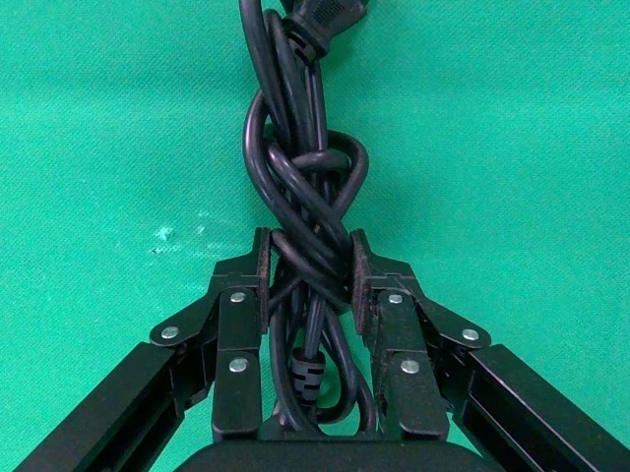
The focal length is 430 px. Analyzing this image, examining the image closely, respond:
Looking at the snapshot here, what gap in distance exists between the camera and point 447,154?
0.567 ft

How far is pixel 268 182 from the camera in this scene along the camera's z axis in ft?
0.489

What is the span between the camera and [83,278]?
0.177 metres

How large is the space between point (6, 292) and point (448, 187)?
0.632ft

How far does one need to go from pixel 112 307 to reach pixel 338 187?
0.363 feet

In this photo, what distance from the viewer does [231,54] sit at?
162 millimetres

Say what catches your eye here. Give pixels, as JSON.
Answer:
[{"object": "power cord", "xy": [306, 211]}]

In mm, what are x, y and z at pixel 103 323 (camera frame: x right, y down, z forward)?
(-93, 39, 182)

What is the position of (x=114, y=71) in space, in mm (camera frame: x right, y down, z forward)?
(-78, -64, 161)

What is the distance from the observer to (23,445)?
0.638 feet

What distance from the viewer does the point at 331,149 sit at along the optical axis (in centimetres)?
15.3

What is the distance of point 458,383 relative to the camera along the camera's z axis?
0.113 metres

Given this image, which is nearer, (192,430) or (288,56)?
(288,56)

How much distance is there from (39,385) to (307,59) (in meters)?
0.185

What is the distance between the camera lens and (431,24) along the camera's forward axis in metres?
0.164

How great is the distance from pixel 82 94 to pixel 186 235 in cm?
6.8
